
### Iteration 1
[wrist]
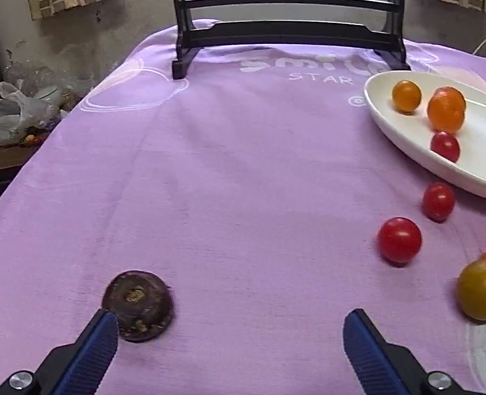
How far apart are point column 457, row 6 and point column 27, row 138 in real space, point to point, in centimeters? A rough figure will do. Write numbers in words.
One hundred fifty-seven centimetres.


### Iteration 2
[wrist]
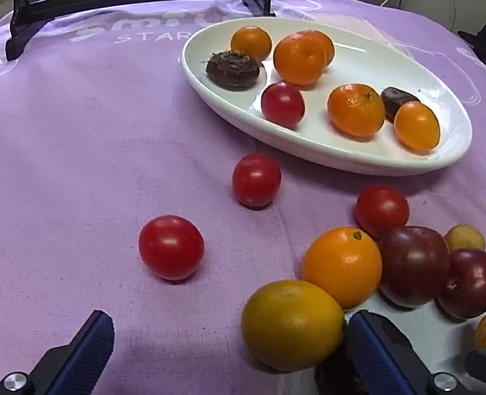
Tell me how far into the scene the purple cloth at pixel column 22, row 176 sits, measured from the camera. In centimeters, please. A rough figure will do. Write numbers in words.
Eighteen centimetres.

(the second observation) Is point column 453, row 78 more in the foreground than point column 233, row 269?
No.


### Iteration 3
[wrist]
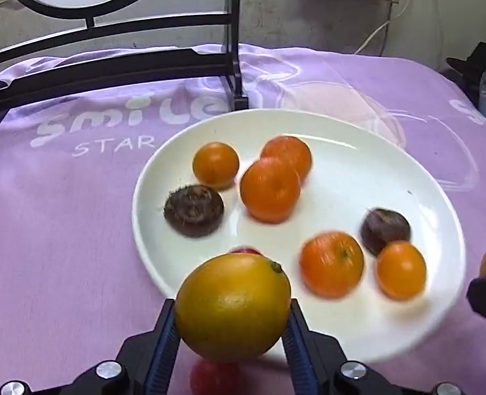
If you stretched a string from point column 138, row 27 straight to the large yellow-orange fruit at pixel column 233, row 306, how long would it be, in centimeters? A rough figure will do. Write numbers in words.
Thirty-six centimetres.

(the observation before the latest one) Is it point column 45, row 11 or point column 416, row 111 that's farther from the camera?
Point column 45, row 11.

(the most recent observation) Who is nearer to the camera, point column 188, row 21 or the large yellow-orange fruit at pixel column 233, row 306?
The large yellow-orange fruit at pixel column 233, row 306.

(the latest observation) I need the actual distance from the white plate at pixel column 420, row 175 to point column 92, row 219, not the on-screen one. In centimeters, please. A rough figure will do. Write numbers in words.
Twenty-nine centimetres.

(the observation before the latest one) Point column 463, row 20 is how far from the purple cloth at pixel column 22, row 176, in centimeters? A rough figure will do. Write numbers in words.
One hundred fifty-three centimetres.

